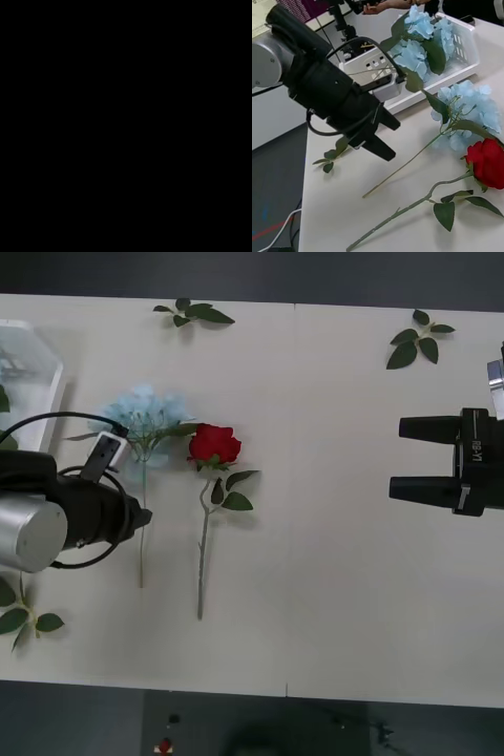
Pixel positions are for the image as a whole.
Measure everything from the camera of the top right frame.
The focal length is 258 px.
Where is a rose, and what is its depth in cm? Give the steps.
Position in the image: (491, 162)
Endpoints: (475, 178), (503, 150)
Apparent size = √((503 − 475)² + (178 − 150)²) = 40 px
Physical size ≈ 5.9 cm
Distance = focal length × physical size / apparent size = 258 × 5.9 / 40 = 38.1 cm
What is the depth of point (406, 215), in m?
0.442
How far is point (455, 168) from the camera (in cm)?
47.7
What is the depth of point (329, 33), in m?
2.142
